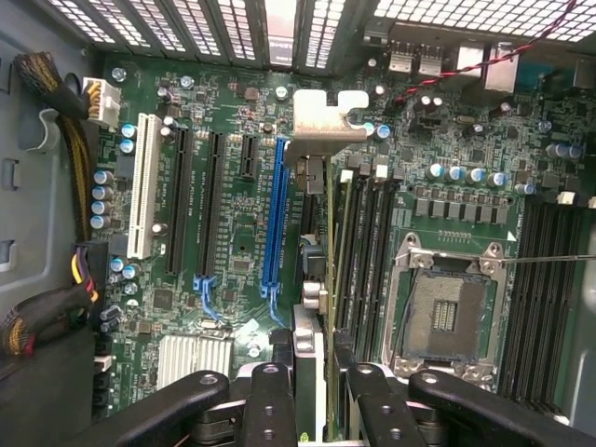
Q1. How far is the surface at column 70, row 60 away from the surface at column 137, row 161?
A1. 6 centimetres.

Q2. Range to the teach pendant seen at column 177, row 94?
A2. Not in frame.

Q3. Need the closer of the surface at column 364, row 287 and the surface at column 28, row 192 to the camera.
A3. The surface at column 28, row 192.

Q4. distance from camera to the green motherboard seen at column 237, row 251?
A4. 23 centimetres.

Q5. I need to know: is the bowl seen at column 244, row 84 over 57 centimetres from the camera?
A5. Not visible.

